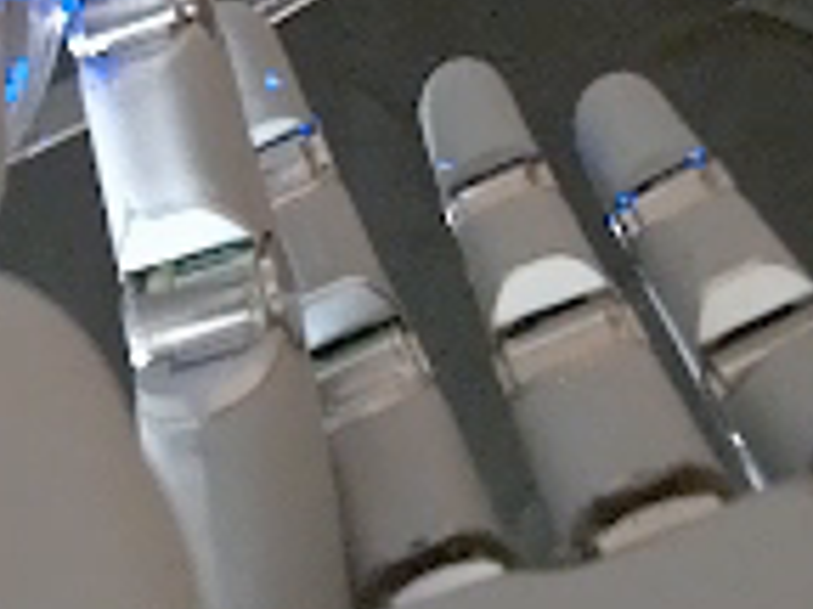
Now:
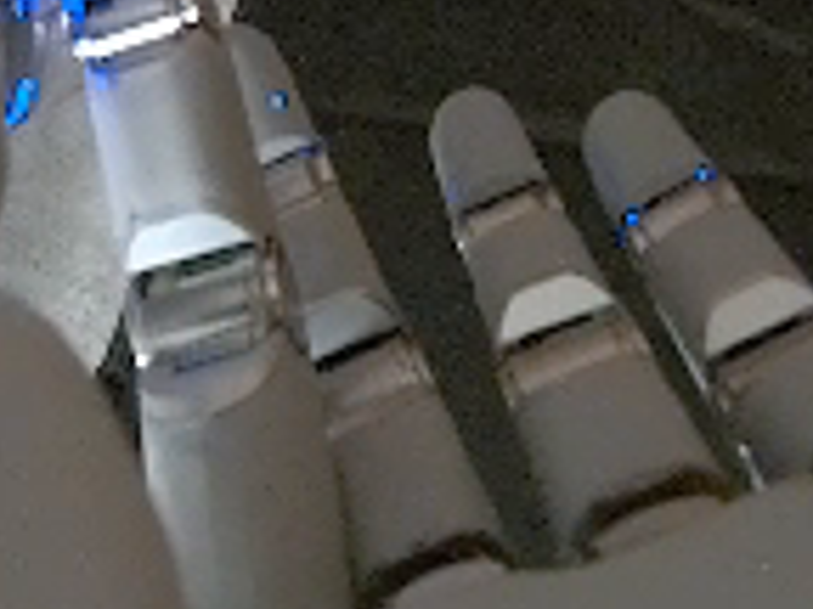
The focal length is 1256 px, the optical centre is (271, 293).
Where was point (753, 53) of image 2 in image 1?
out of view
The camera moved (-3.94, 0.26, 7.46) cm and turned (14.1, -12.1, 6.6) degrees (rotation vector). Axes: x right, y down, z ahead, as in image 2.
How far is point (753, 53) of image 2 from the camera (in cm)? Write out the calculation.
Match in image 1: out of view, so can't triangulate
Depth by eye ≈ 56.8 cm
